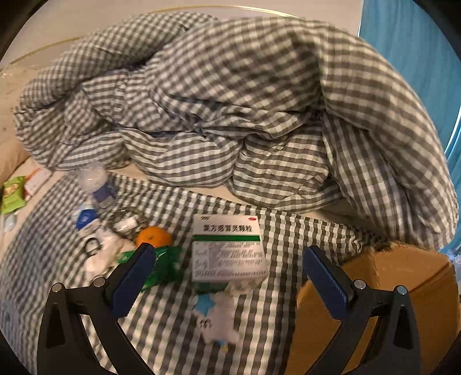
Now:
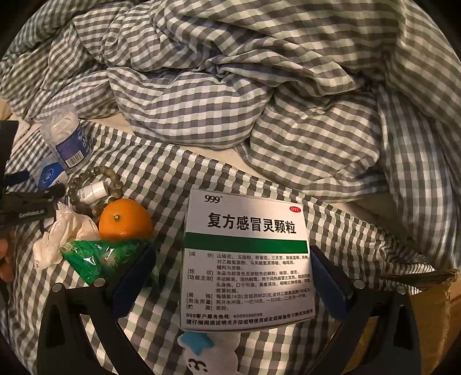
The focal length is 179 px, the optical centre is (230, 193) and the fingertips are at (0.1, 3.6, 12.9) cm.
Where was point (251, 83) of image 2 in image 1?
[225, 138]
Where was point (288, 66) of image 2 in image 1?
[245, 126]
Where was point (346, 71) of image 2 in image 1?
[292, 113]
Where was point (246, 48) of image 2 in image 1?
[217, 115]
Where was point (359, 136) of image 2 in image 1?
[310, 159]
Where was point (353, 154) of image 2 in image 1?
[308, 174]
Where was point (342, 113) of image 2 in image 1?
[296, 145]
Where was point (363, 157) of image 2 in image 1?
[315, 174]
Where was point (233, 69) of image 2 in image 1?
[212, 131]
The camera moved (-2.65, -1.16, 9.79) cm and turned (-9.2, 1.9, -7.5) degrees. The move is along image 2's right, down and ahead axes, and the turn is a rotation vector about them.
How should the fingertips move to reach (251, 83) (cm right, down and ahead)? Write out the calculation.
Match in image 1: (225, 138)
Lens distortion: too large to triangulate
Depth: about 18.0 cm
Right of the camera: about 2.5 cm
Down from the camera: about -13.0 cm
From the fingertips = (right, down, depth) - fingertips = (2.5, -13.0, 18.0) - (0.1, 3.6, 12.9) = (2.4, -16.6, 5.1) cm
Is that point where the fingertips would close? no
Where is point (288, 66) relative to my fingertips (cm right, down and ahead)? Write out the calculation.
Match in image 1: (245, 126)
Lens distortion: too large to triangulate
Depth: about 13.6 cm
Right of the camera: about 5.7 cm
Down from the camera: about -12.5 cm
From the fingertips = (right, down, depth) - fingertips = (5.7, -12.5, 13.6) - (0.1, 3.6, 12.9) = (5.6, -16.1, 0.7) cm
Is that point where the fingertips would close? no
